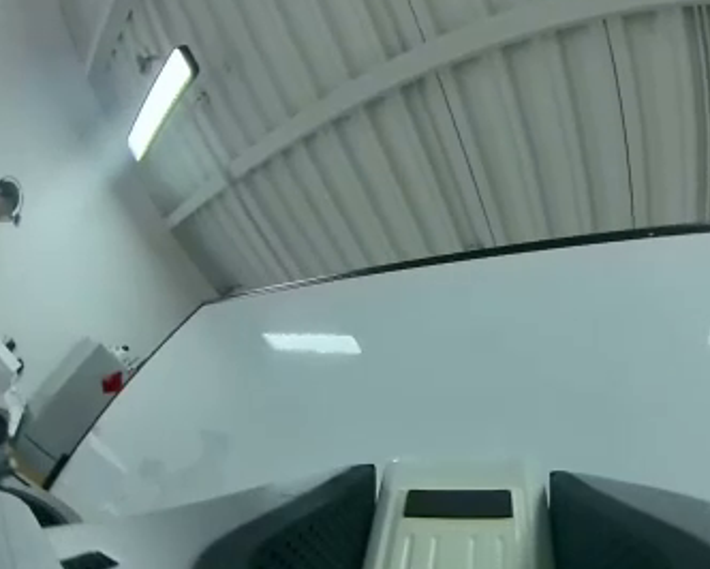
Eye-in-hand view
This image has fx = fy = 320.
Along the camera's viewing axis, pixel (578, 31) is 824 mm out.
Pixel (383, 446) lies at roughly 225 mm from the camera.
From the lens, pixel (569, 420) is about 154 mm away.
